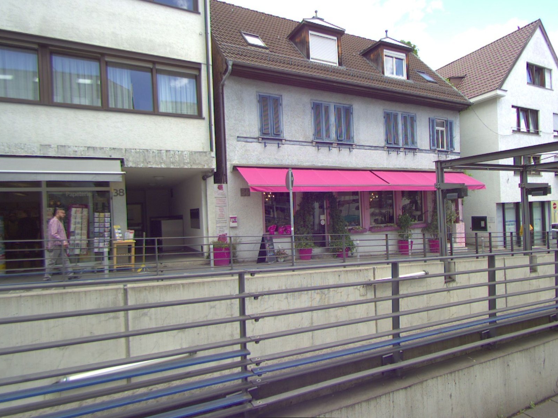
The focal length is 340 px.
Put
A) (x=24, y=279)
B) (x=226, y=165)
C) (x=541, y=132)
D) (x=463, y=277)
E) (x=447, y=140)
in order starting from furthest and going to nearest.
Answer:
(x=541, y=132) > (x=447, y=140) > (x=226, y=165) > (x=24, y=279) > (x=463, y=277)

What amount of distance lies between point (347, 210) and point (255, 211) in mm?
7636

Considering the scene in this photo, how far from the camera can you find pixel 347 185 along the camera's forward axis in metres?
12.6

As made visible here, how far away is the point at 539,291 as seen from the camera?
8040 millimetres

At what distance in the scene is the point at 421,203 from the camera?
53.8ft

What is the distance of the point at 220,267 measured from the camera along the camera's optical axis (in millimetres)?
10467

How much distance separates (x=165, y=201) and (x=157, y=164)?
9.38 metres

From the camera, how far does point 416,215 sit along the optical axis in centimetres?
1702

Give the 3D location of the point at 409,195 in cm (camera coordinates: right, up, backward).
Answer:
(801, 80, -2067)

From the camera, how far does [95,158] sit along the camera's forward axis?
368 inches

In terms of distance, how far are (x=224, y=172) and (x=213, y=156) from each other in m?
0.66

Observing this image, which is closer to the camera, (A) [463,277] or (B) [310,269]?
(A) [463,277]

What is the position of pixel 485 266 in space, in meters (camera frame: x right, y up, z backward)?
(4.44, -1.19, -7.09)

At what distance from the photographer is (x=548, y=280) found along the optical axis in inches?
323

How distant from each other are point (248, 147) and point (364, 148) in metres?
5.33

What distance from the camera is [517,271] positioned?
7.59 m

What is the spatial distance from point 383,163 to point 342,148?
227cm

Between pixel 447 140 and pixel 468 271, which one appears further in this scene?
pixel 447 140

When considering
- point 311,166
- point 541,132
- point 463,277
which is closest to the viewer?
point 463,277

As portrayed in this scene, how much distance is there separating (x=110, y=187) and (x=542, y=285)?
11976 millimetres

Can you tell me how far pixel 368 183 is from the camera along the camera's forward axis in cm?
1305

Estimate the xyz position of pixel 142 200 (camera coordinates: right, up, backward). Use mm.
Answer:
(-7419, 447, -19329)

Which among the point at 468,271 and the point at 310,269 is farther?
the point at 310,269
